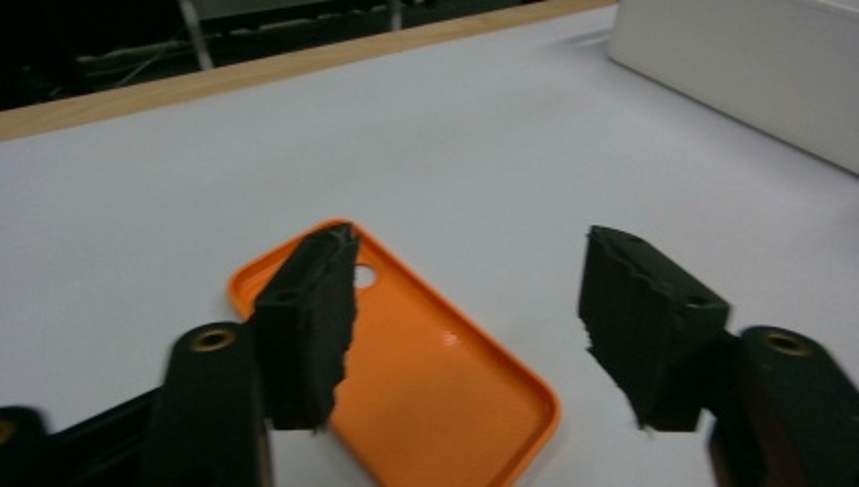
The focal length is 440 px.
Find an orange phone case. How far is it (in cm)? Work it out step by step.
Location: (446, 419)
Endpoints: (353, 449), (463, 317)
Apparent size = sqrt((463 - 353)^2 + (449 - 317)^2) = 172 px
True size: about 7.4 cm
Depth = focal length * true size / apparent size = 440 * 7.4 / 172 = 18.9 cm
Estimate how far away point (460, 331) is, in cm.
20.6
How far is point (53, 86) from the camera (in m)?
1.431
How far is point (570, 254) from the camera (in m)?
0.247
